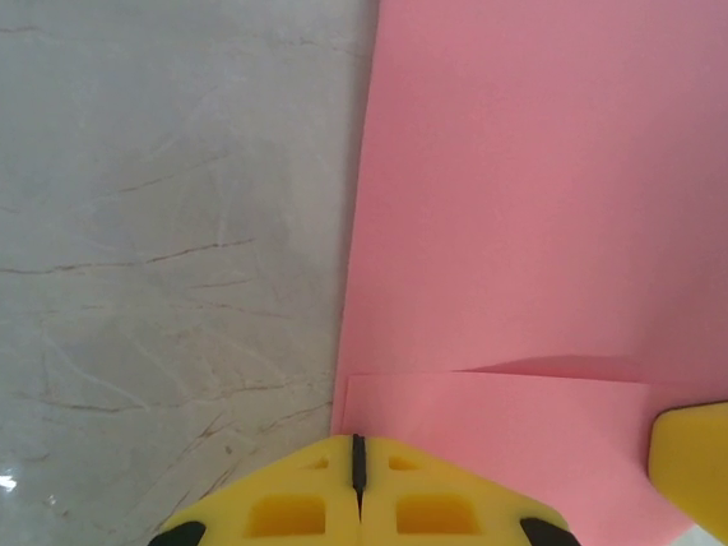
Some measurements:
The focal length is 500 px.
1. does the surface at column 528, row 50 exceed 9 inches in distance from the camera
no
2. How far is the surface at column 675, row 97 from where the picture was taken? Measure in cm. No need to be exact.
11 centimetres
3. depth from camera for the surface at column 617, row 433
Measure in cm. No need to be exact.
11 centimetres
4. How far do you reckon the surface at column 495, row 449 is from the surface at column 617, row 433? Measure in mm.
32 millimetres
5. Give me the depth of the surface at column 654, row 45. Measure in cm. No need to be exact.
10 centimetres
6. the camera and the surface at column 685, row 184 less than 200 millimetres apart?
yes
